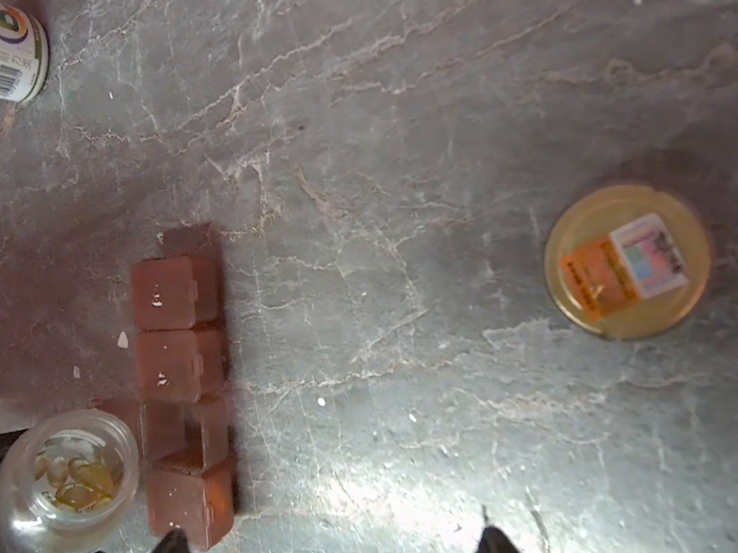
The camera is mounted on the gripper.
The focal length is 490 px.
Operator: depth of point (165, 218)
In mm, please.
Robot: around 235 mm
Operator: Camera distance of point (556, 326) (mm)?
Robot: around 157 mm
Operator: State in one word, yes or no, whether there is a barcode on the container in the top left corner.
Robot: Yes
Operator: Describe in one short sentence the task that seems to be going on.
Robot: The robot seems to be putting capsules from a jar into a pill organiser.
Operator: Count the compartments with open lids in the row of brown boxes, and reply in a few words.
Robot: One compartment
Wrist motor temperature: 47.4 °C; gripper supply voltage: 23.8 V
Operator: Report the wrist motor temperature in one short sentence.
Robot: The wrist motor temperature is 47.4 °C.
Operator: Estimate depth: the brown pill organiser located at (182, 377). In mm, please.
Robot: around 201 mm
